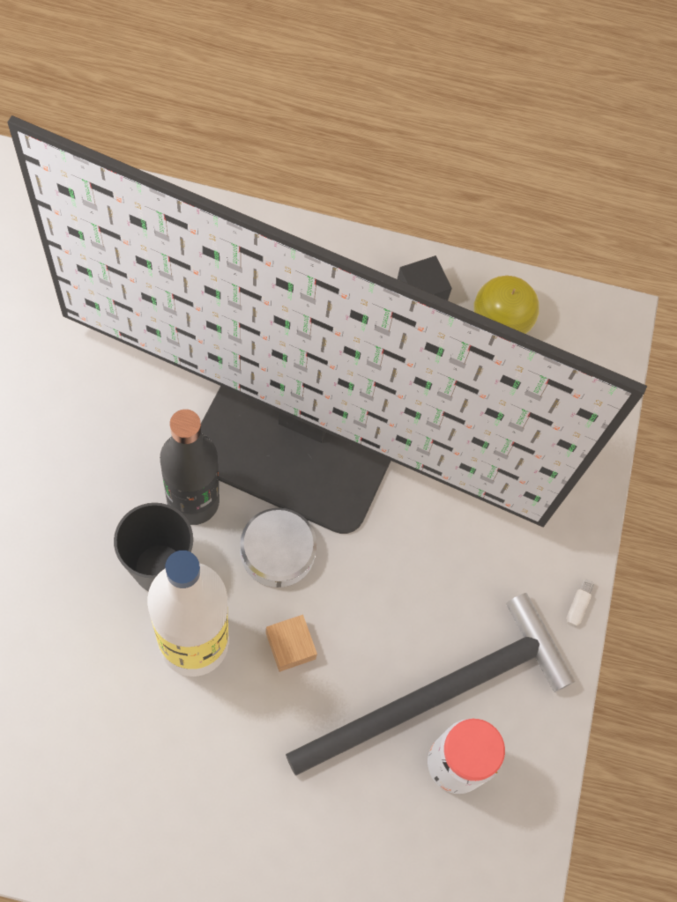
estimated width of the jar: 0.06 metres
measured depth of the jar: 1.22 metres
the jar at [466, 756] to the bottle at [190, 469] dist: 0.40 metres
